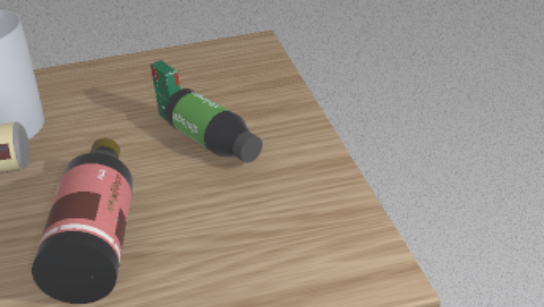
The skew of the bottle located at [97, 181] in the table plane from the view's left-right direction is 86 deg.
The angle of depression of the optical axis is 35 deg.
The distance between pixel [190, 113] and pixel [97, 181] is 16.5 centimeters.
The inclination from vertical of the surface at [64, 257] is 0 deg.
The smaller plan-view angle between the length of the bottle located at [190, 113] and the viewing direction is 40 deg.
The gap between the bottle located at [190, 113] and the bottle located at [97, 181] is 7.9 centimeters.
